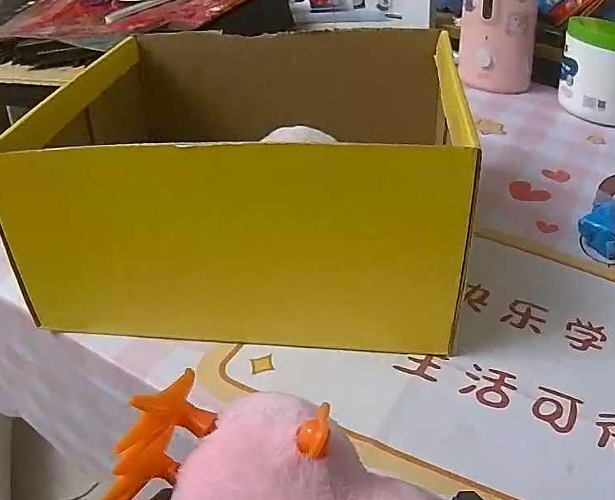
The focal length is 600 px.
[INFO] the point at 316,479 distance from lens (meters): 0.108
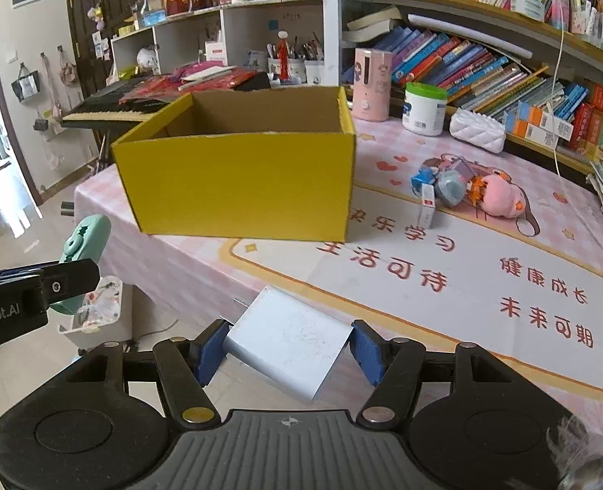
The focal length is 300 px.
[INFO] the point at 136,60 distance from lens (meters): 1.186
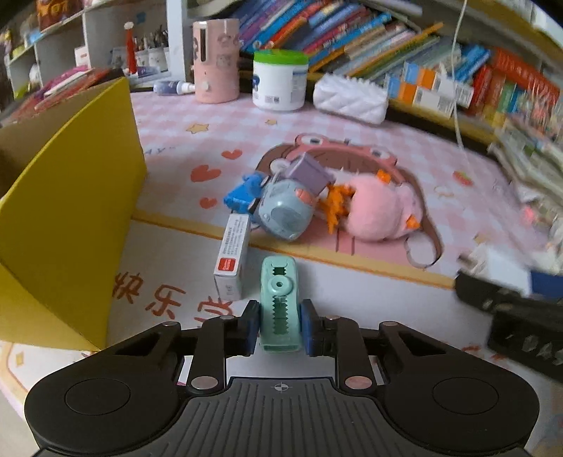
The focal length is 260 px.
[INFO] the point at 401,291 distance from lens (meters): 0.193
